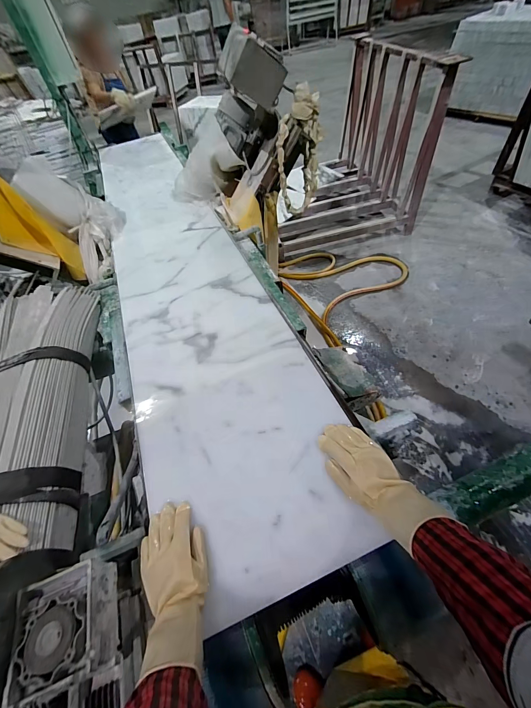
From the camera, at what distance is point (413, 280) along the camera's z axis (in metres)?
2.004

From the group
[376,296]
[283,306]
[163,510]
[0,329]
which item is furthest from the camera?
[376,296]

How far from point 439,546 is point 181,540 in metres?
0.403

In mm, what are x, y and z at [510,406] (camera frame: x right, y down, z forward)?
(1140, 244, 1391)

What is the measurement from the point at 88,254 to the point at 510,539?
6.497 feet

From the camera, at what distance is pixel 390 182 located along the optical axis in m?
2.210

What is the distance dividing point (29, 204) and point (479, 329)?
7.264 ft

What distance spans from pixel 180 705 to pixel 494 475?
689 mm

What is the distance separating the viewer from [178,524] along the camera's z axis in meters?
0.551

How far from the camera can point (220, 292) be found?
969 mm

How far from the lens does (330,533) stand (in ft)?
1.719

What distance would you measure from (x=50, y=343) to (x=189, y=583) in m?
0.845

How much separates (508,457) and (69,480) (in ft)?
3.571

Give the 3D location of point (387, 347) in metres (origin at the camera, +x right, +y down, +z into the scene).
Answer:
(0.690, -0.039, 1.690)

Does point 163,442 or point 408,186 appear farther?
point 408,186

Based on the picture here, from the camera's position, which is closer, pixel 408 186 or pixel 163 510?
pixel 163 510

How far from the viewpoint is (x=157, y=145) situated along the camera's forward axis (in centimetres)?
200.5

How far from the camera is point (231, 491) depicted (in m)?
0.602

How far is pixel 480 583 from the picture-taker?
293 mm

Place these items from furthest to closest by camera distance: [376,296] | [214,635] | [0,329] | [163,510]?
[376,296] > [0,329] > [163,510] > [214,635]

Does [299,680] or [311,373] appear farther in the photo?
[299,680]

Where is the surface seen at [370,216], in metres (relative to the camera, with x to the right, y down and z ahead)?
(0.866, -1.129, 2.460)

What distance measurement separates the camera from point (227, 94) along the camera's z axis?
1.189 m
